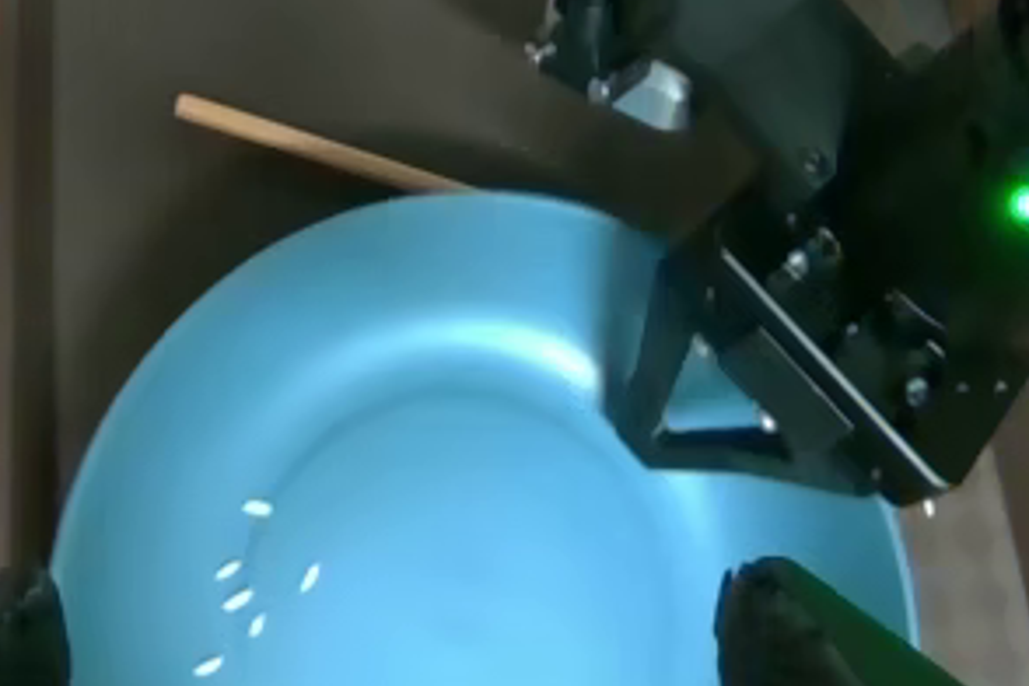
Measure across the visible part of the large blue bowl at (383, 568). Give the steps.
Physical size ≈ 20.1 cm
Edge pixels: (64, 521), (890, 521)
Size in pixels = 890 - 64 = 826 px
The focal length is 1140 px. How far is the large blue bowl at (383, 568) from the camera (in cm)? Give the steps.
Depth = focal length · physical size / size in pixels = 1140 · 20.1 / 826 = 27.7 cm
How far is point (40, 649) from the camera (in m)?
0.089
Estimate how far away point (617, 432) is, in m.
0.320
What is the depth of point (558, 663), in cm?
30.2
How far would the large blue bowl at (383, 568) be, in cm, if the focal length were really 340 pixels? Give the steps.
Depth = focal length · physical size / size in pixels = 340 · 20.1 / 826 = 8.3 cm
